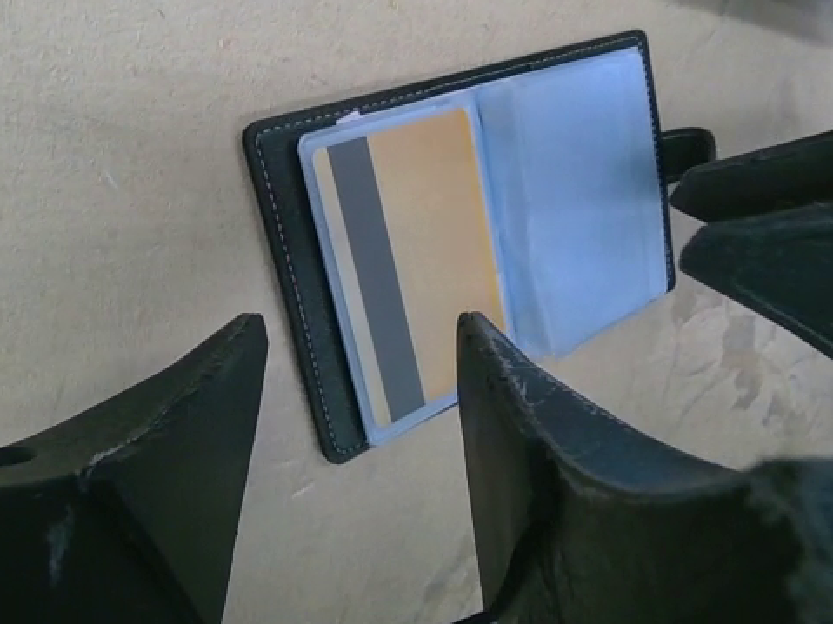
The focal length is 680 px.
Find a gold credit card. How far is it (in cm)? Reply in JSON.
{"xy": [400, 192], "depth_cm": 19.7}
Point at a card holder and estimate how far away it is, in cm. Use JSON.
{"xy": [555, 129], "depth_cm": 22.4}
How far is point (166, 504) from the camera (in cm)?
8.1
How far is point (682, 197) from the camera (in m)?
0.191
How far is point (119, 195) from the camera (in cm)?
16.6
